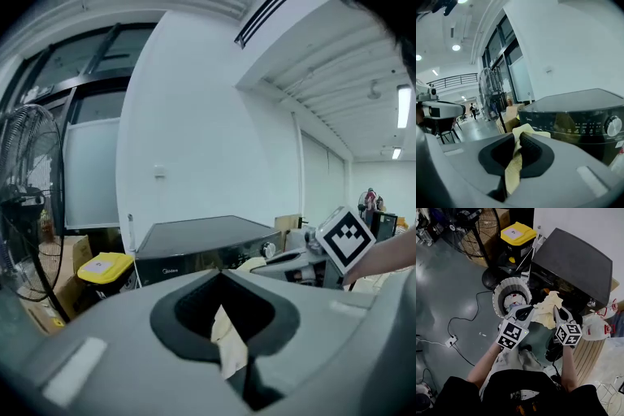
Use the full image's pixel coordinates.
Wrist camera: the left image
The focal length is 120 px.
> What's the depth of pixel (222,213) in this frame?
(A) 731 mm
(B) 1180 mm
B
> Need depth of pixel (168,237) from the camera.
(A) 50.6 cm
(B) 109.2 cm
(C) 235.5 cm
A
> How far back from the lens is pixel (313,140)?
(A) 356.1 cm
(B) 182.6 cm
B
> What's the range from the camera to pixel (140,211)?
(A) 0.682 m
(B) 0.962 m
B
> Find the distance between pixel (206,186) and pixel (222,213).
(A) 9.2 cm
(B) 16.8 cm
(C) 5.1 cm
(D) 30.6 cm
D
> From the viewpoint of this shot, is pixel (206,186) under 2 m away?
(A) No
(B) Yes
B
